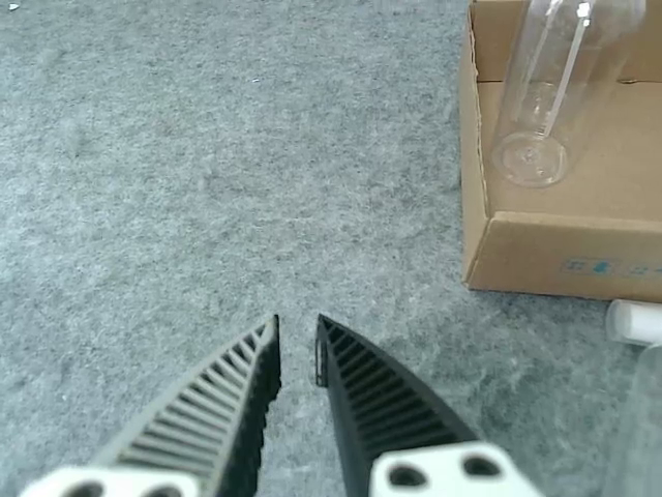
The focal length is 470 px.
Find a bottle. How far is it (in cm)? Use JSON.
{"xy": [569, 56], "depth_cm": 18.7}
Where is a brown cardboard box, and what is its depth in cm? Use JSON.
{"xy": [582, 237], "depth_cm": 16.9}
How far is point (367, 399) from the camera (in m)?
0.095
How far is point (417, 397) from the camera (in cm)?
9.3
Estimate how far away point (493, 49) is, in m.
0.275
